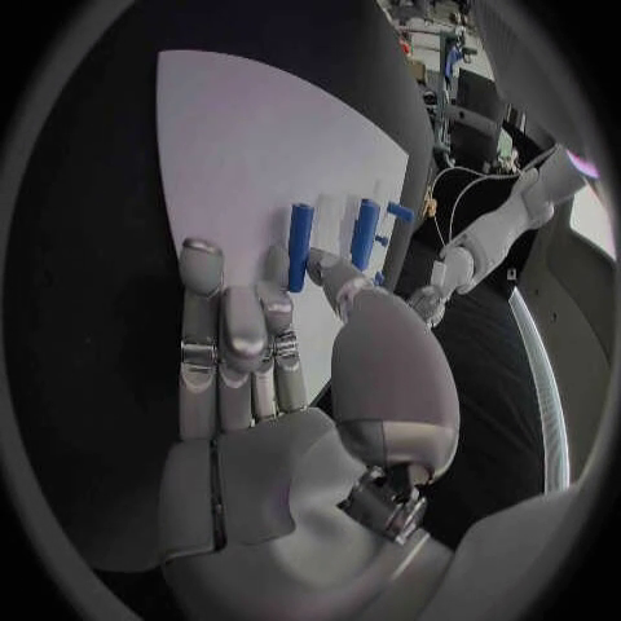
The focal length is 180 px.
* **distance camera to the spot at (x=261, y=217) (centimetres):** 10.1
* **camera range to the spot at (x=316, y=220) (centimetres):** 13.9
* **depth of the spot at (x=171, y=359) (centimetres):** 9.2
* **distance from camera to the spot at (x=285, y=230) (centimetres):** 11.9
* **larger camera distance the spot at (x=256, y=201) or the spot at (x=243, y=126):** spot at (x=256, y=201)
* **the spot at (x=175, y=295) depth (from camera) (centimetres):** 8.1
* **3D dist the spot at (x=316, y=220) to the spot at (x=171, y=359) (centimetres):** 13.8
